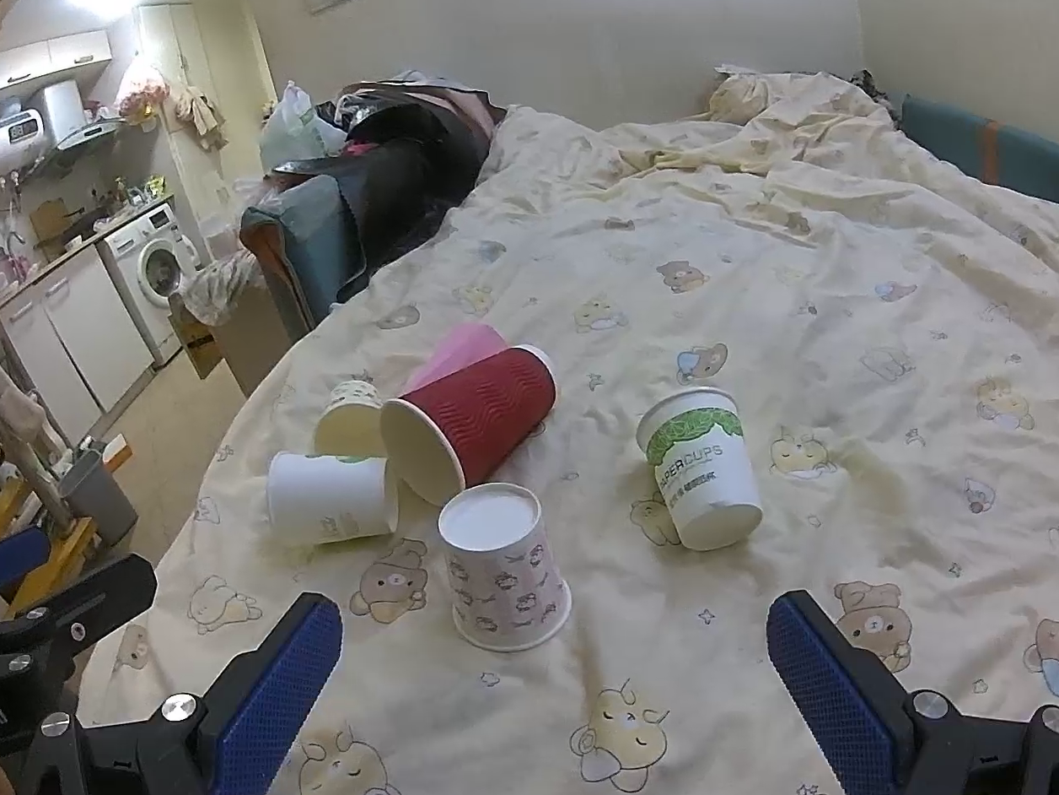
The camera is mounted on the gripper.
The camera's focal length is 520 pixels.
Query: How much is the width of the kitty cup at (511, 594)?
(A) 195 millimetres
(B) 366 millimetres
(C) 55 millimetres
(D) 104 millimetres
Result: (C)
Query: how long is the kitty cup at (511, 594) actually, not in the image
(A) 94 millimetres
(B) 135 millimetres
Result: (A)
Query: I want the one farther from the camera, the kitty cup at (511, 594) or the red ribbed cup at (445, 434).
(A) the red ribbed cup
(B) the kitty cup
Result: (A)
